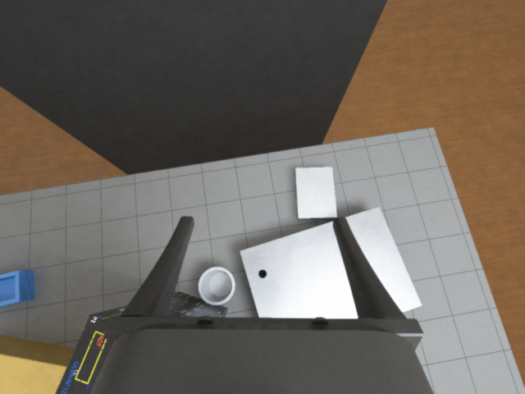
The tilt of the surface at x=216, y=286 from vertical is 90 deg.
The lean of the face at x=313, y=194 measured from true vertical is 90 deg.
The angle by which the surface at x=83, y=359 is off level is 0 deg.
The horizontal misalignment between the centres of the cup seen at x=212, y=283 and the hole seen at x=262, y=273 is 0.065 m.
